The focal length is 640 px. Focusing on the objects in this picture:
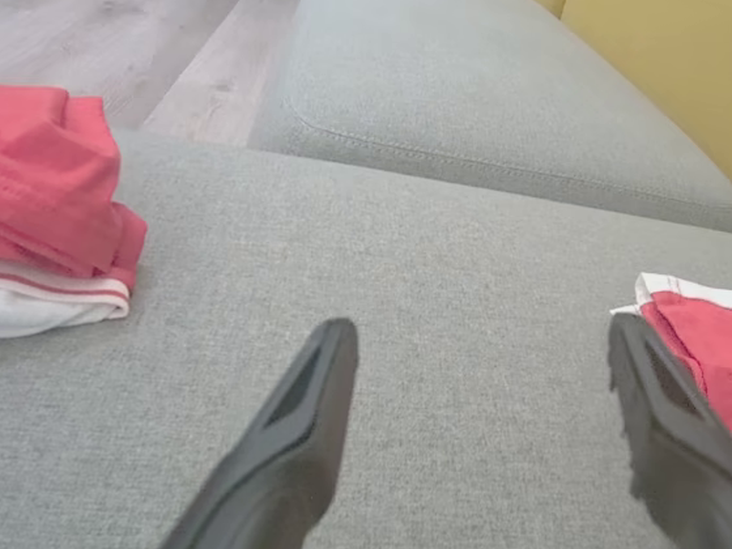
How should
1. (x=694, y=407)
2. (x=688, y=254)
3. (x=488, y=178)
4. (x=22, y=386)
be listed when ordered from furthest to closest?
(x=488, y=178) → (x=688, y=254) → (x=22, y=386) → (x=694, y=407)

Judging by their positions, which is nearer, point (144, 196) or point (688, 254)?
point (144, 196)

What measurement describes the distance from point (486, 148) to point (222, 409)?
0.46 metres

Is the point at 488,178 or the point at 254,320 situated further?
the point at 488,178

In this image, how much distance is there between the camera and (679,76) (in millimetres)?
954

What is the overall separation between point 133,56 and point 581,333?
1568mm

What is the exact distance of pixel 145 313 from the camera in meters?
0.29

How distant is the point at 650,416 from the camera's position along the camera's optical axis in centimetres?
7.7

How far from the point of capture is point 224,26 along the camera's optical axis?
2001 mm

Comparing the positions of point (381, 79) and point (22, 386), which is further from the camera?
point (381, 79)

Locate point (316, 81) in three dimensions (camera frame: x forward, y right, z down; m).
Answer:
(0.690, -0.049, -0.202)

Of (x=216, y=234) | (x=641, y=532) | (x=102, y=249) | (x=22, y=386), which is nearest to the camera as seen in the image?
(x=641, y=532)

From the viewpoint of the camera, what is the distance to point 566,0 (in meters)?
1.52

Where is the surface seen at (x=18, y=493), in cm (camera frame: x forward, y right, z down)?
(21.4, -10.6, 6.8)

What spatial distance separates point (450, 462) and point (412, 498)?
2.2cm

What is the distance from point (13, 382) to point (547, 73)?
2.417ft

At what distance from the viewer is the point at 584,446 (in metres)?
0.25

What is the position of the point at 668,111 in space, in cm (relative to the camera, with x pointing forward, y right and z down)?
(96.9, 48.6, -26.4)

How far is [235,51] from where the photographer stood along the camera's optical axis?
6.036 feet

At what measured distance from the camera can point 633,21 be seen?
3.774 feet

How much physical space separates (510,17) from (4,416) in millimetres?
1098

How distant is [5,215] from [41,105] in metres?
0.06

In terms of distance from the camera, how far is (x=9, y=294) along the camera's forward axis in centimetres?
26.0
